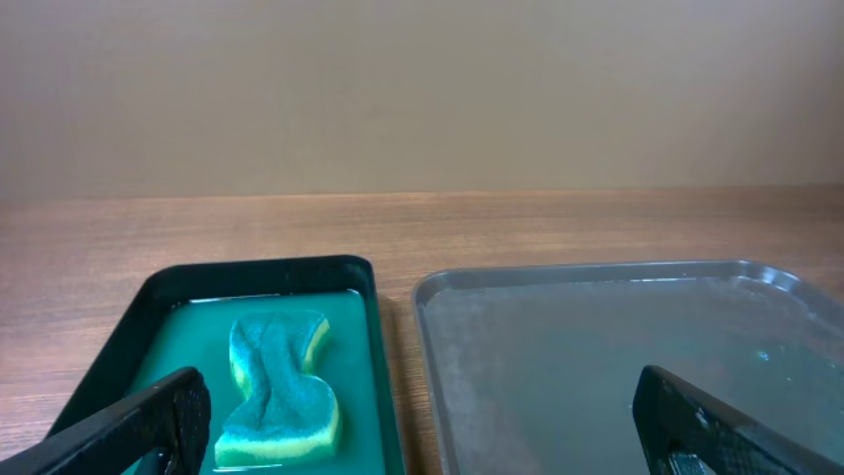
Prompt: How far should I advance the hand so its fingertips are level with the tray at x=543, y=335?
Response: 219 millimeters

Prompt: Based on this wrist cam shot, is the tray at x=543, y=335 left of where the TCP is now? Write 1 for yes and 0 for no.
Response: 0

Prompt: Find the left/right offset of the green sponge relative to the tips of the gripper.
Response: left 79 millimeters

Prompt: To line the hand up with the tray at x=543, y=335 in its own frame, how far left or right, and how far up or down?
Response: right 103 millimeters / down 161 millimeters

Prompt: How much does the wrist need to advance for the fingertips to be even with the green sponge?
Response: 99 millimeters

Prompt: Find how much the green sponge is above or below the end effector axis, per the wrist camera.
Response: down 130 millimeters

